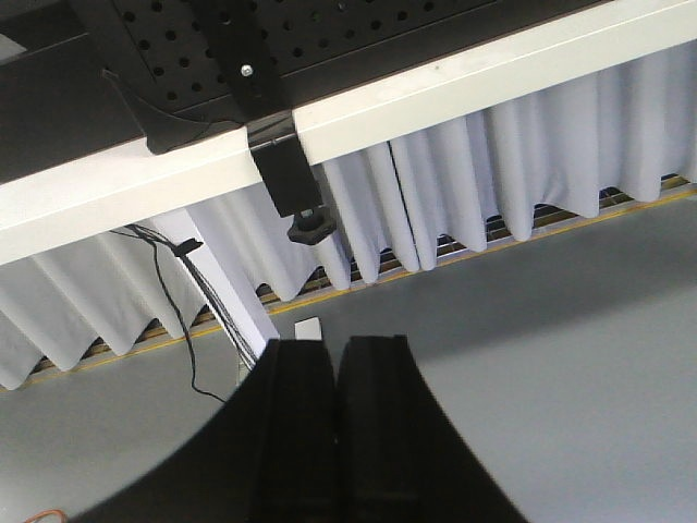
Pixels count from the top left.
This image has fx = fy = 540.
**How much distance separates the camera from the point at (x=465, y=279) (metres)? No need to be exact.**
1.34 m

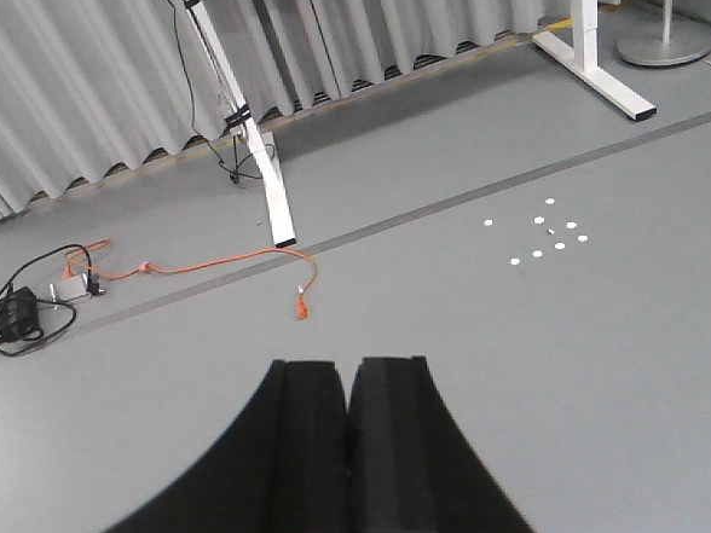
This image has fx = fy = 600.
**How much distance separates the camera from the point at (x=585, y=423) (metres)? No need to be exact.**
1.07 m

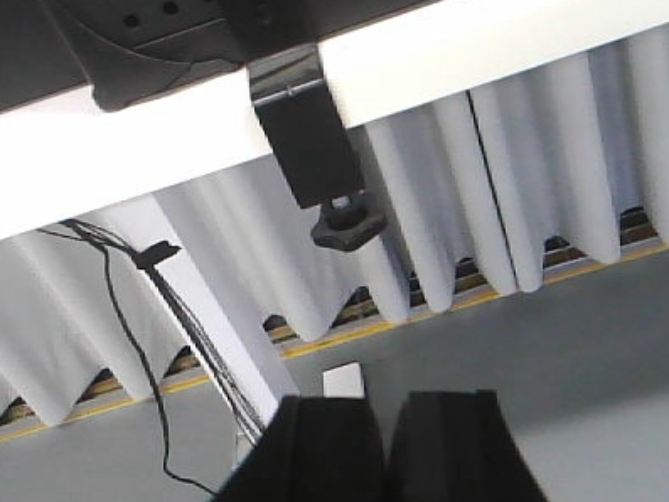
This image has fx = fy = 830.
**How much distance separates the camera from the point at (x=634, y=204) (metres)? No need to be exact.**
1.37 m

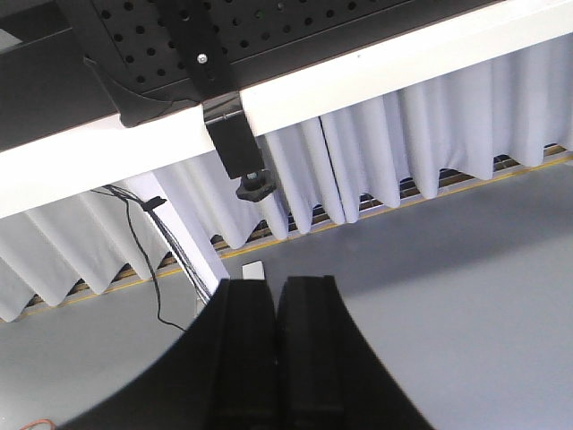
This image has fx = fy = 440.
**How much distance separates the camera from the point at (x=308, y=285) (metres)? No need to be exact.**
0.11 m

